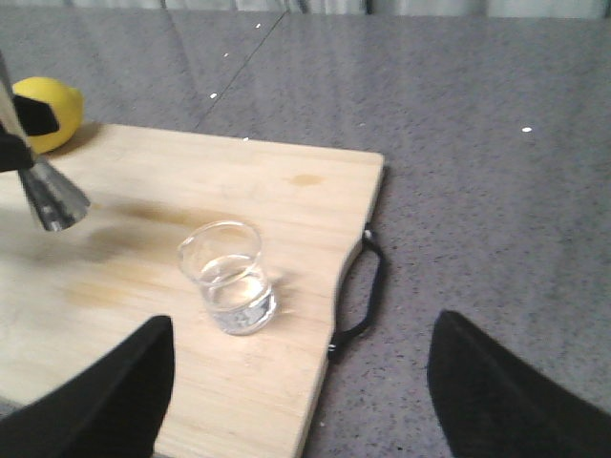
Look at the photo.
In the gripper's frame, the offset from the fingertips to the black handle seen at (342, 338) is 0.02 meters right, 0.10 meters down and 0.15 meters forward.
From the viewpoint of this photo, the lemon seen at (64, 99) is 0.44 meters away.
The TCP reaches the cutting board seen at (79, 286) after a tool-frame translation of 0.16 meters left, 0.10 meters down and 0.21 meters forward.
